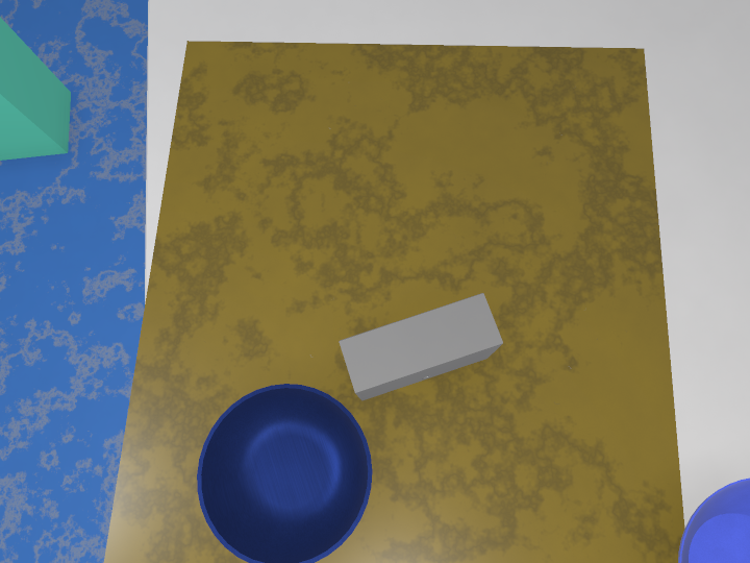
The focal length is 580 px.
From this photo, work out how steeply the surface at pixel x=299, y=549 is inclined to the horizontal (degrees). 53
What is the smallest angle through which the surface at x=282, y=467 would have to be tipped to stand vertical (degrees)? 90
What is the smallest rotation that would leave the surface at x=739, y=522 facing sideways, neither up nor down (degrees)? 90
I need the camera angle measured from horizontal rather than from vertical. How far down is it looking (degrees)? 74
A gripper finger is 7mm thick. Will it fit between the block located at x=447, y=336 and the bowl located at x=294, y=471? yes
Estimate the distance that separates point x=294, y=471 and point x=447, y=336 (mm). 155
